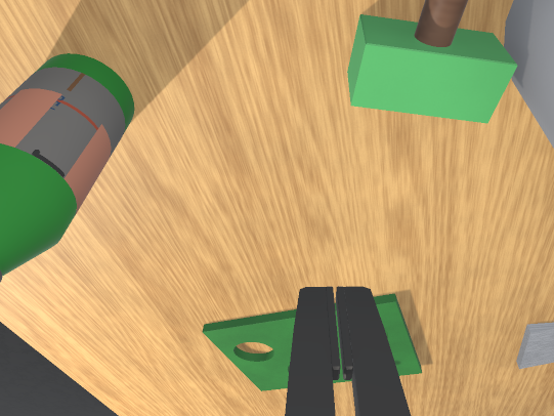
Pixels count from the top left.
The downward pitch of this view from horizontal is 44 deg.
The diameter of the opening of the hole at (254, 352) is 3.9 cm.
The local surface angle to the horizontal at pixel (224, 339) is 0 deg.
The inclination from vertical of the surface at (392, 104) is 90 deg.
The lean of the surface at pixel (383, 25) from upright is 0 deg.
